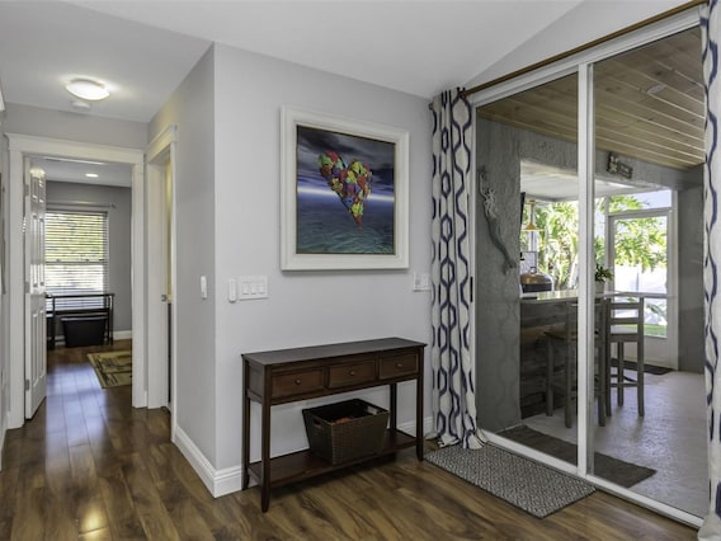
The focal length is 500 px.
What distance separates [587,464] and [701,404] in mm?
736

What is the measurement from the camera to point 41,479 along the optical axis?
2.92 meters

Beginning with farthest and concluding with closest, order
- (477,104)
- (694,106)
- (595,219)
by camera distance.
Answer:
(477,104) → (595,219) → (694,106)

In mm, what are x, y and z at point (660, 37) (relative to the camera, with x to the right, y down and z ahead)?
(1433, -1112, 2358)

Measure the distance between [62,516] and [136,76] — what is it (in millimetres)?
2561

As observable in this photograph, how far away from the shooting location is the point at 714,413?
6.73 ft

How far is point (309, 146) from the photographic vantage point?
299 cm

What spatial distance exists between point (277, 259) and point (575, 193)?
5.71 ft

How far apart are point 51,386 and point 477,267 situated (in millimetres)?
4336

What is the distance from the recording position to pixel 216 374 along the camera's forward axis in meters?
2.76

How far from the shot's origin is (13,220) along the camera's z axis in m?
3.89

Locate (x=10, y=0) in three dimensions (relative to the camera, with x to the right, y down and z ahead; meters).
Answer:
(-1.63, -1.26, 2.38)

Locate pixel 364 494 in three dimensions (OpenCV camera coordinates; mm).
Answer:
(25, 1203, 2696)

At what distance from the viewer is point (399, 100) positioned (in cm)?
342

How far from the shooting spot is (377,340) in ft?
10.6

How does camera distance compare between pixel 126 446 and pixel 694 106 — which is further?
pixel 126 446

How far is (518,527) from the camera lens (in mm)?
2335

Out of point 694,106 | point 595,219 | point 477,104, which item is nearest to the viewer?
point 694,106

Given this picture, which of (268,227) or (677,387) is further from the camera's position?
(268,227)

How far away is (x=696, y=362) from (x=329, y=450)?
1.89 m

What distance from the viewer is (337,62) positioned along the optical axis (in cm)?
303

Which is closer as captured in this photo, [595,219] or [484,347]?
[595,219]

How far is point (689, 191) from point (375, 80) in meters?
1.94
